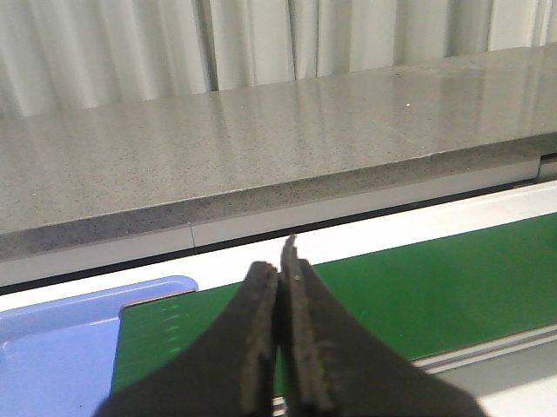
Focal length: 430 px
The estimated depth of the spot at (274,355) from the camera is 9.8 centimetres.
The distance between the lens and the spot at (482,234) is 48.5 centimetres.
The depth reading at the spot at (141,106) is 109.7 centimetres.
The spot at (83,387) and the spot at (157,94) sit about 85.6 centimetres from each other.
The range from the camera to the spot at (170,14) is 106.6 centimetres.
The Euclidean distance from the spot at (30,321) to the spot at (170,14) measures 81.2 centimetres.
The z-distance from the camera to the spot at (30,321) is 50.8 centimetres.
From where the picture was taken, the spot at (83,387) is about 44.0 centimetres away.
